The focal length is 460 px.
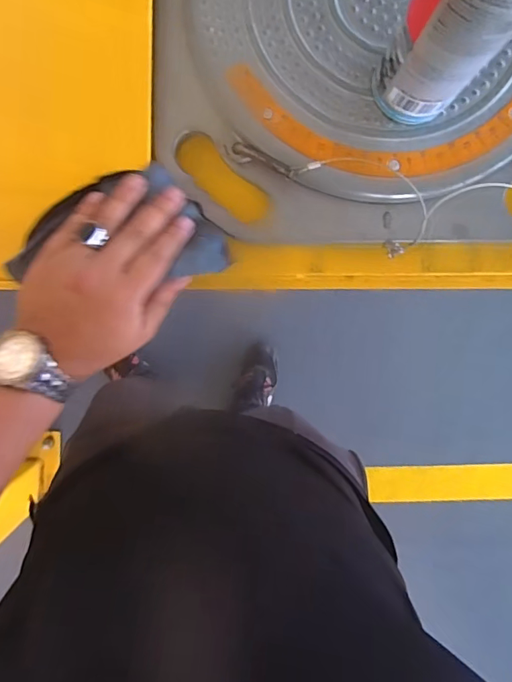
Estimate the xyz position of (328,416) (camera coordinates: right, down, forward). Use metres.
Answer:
(0.251, 0.250, 1.656)

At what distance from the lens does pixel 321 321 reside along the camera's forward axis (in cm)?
153.5

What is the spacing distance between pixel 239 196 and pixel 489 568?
141.0 cm

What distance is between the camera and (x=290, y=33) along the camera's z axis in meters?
0.352

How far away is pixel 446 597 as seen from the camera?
1478mm

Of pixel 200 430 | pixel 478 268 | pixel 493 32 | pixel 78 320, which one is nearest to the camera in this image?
pixel 493 32

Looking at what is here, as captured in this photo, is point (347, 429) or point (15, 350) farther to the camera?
point (347, 429)

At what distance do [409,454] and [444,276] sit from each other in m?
1.301

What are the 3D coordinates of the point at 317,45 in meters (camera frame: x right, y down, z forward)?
(0.050, -0.243, 0.354)

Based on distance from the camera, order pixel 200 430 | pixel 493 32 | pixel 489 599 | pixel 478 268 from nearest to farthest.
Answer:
1. pixel 493 32
2. pixel 478 268
3. pixel 200 430
4. pixel 489 599

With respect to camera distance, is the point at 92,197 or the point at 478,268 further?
the point at 478,268

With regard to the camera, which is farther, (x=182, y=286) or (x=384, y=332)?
(x=384, y=332)

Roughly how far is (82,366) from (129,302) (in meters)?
0.062

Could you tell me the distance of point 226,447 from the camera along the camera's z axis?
523 mm

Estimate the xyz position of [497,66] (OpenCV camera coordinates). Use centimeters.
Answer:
(19.9, -22.7, 35.6)

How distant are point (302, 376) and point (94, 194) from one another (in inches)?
51.61

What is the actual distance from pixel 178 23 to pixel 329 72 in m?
0.134

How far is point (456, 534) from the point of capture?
1442 millimetres

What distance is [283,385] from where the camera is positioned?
1606 mm

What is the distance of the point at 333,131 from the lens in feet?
1.173

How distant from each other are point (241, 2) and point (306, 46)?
0.064 metres

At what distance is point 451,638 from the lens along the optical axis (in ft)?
4.774

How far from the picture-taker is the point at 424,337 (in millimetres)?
1486
